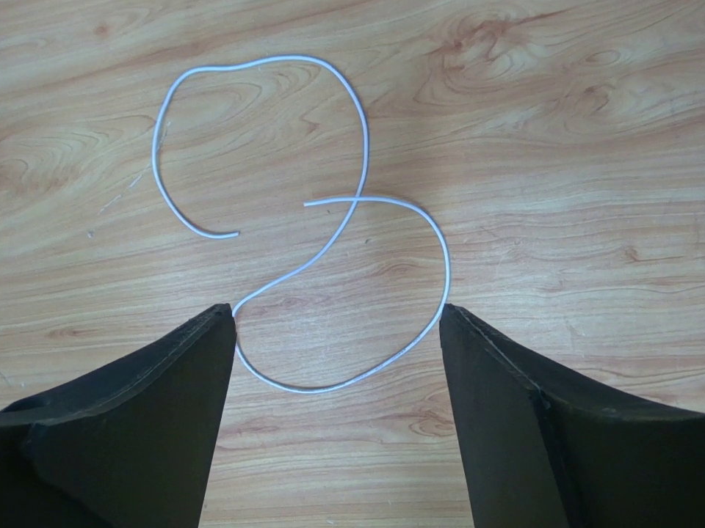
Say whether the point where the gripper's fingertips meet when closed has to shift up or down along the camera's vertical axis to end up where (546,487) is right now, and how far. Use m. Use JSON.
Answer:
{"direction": "down", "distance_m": 0.018}

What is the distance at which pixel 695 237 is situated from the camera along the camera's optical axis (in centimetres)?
22.6

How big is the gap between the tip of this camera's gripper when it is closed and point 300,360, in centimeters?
13.1

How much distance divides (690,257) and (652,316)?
33 millimetres

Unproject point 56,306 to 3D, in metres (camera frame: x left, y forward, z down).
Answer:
(0.186, 0.289, 0.027)

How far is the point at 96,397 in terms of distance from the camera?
0.078m

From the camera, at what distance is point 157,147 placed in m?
0.254

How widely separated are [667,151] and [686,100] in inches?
0.88

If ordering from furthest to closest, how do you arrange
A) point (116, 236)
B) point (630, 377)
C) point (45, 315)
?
1. point (45, 315)
2. point (116, 236)
3. point (630, 377)

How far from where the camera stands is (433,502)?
28.2 centimetres

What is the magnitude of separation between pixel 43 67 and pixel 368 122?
7.21 inches

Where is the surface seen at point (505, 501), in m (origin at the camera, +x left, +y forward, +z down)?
(-0.030, 0.093, 0.046)

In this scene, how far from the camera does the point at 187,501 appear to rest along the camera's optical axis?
0.104 metres

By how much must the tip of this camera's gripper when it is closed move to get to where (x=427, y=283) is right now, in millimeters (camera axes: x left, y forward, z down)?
(-44, 101, -6)

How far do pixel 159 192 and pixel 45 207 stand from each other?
0.251 feet

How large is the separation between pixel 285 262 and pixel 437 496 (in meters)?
0.165

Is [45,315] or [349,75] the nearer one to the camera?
[349,75]

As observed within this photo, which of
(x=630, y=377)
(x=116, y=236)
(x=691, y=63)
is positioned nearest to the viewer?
(x=691, y=63)

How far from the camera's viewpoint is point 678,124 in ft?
0.708

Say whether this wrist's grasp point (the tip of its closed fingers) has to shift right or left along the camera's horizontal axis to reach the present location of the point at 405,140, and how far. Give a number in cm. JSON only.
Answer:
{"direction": "right", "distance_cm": 3.1}

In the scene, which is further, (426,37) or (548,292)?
(548,292)

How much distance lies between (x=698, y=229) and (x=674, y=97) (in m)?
0.062

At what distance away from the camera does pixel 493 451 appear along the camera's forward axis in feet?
0.325

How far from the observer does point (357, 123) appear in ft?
0.775

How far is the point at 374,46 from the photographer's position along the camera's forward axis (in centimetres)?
22.6

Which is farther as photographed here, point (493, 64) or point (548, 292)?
point (548, 292)

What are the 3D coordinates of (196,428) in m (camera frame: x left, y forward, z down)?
(0.037, 0.110, 0.039)
